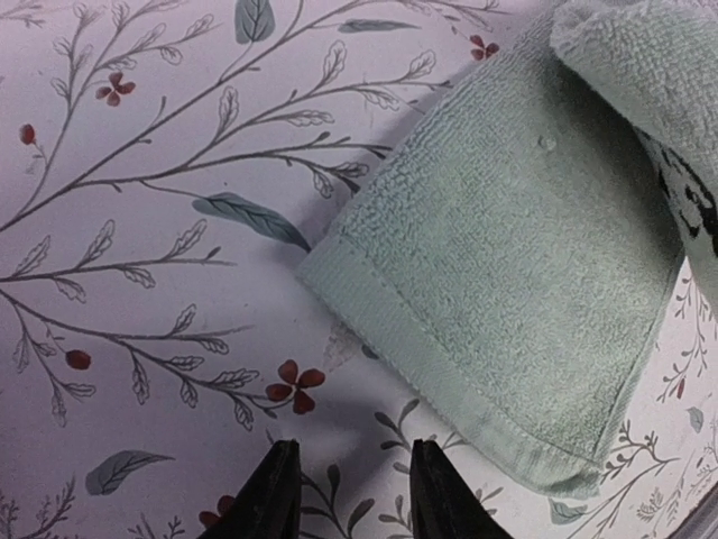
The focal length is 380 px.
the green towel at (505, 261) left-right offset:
Right by 44 mm.
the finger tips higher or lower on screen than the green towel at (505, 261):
Lower.
